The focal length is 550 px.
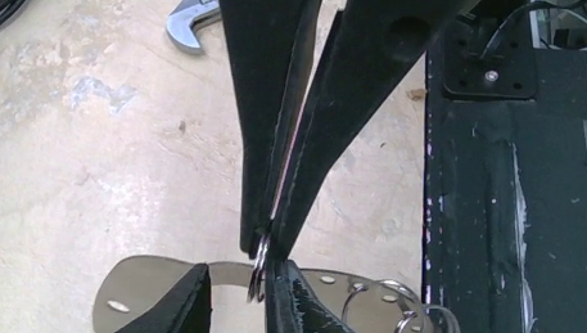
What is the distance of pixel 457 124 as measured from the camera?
421 millimetres

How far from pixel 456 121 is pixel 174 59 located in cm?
23.8

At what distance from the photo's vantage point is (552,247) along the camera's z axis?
1.210 feet

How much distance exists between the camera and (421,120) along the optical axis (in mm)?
430

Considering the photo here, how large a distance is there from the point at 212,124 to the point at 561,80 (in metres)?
0.273

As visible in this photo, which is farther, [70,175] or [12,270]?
[70,175]

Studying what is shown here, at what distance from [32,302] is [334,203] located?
0.223 meters

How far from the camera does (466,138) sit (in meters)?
0.415

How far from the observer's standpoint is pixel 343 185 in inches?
15.98

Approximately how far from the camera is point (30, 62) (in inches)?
18.82

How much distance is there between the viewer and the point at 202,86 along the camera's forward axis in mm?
455

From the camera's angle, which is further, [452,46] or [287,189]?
[452,46]

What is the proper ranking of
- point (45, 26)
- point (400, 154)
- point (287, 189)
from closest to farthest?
point (287, 189) < point (400, 154) < point (45, 26)

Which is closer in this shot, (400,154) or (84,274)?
(84,274)

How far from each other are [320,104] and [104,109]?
1.239 ft

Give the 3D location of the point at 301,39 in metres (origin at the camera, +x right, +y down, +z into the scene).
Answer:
(0.001, -0.024, 0.104)

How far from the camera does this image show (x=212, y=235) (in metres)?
0.391

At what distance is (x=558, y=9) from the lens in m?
0.455

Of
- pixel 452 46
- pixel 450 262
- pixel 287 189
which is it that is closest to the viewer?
pixel 287 189

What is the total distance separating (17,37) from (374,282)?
0.382 metres

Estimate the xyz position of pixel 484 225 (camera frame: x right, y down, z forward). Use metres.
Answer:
(0.131, 0.041, 0.381)

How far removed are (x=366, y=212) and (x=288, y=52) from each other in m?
0.301

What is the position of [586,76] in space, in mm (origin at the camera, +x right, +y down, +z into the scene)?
(225, -69, 432)
